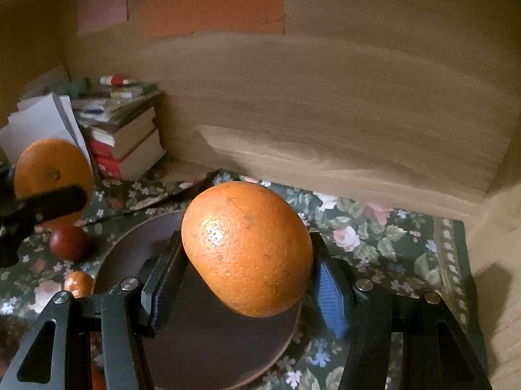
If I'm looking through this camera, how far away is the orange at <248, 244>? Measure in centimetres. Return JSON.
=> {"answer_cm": 8.1}
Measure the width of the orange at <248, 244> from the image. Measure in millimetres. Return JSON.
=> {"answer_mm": 44}
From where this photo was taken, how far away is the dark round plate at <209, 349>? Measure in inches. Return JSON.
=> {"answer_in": 6.4}
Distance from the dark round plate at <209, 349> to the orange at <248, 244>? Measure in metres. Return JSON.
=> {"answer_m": 0.146}
